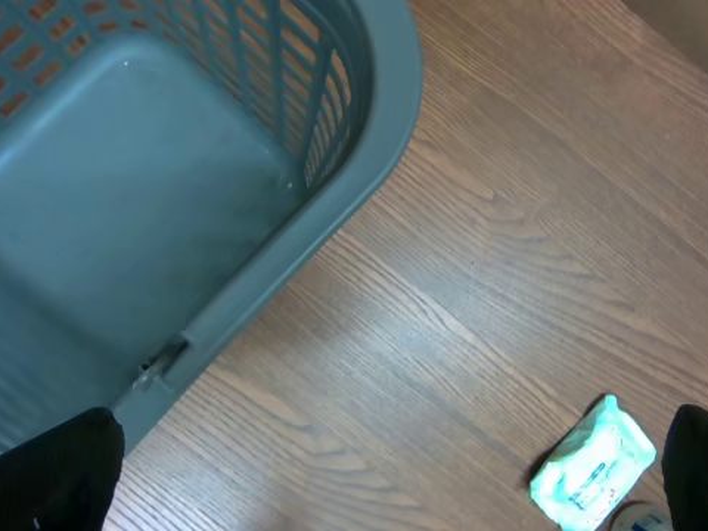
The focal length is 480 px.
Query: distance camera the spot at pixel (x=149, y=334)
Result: Around 436 millimeters.
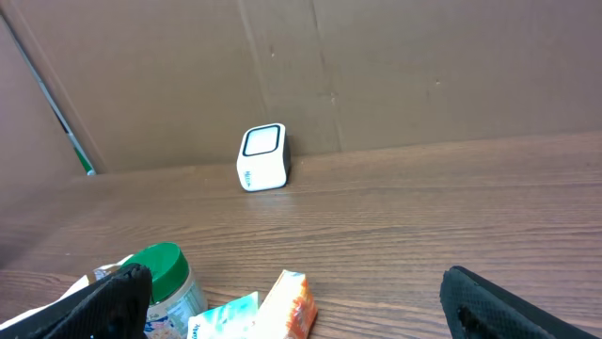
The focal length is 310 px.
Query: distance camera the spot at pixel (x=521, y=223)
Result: Around 341 millimeters.
